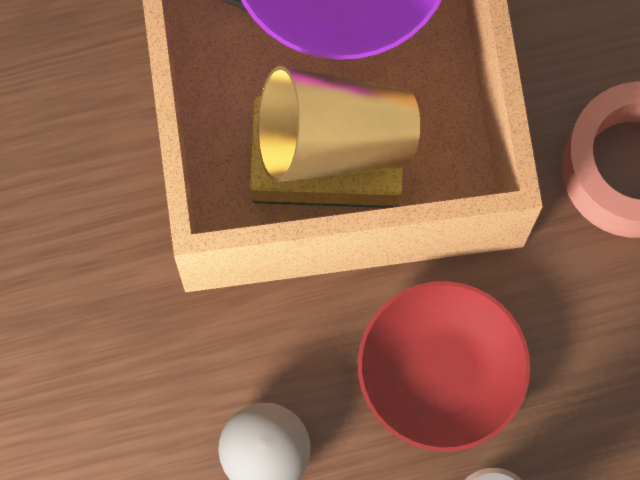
(1) How far does the bowl near [443, 366] sit from the cup near [333, 125]?
Solution: They're about 0.21 m apart.
(2) Straight-line distance, the ball near [264, 444] to pixel [418, 463]?
Solution: roughly 0.13 m
(3) distance from pixel [190, 98] to pixel [91, 80]?
Solution: Just about 0.08 m.
(4) Distance of the cup near [333, 125] from the lens?
Solution: Roughly 1.30 m from the viewpoint.
(5) How far would I have to move to get from pixel [374, 17] to pixel [294, 429] in a straight line?
Solution: About 0.31 m.
